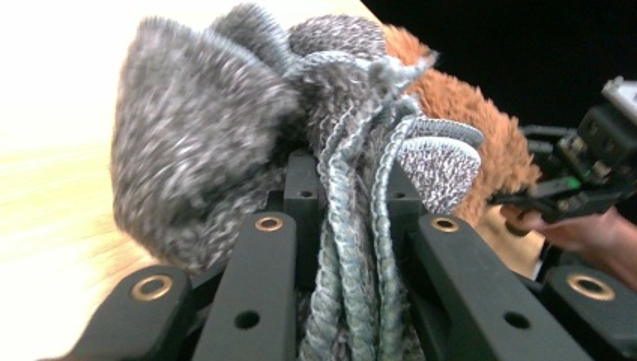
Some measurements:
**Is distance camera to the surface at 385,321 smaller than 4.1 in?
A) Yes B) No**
A

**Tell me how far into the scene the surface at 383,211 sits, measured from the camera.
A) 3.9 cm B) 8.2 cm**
B

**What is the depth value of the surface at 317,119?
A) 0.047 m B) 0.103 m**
B

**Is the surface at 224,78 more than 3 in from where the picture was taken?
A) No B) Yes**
B

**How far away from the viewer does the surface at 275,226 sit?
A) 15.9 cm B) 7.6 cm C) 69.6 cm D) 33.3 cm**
B

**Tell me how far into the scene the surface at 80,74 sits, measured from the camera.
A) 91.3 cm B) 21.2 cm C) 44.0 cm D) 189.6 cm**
B

